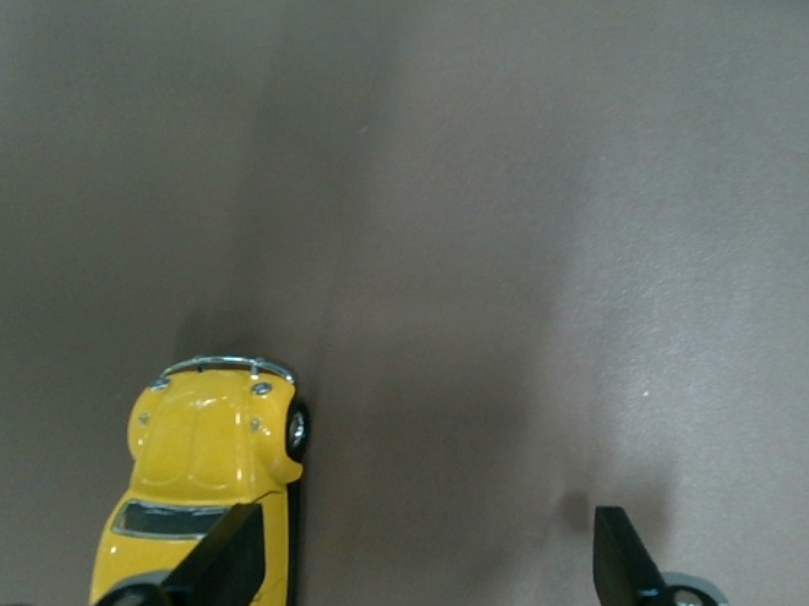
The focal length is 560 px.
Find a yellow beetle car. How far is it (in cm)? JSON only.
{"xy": [220, 423], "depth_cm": 15.2}
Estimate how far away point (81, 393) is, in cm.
18.0
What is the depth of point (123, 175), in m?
0.183
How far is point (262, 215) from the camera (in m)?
0.176
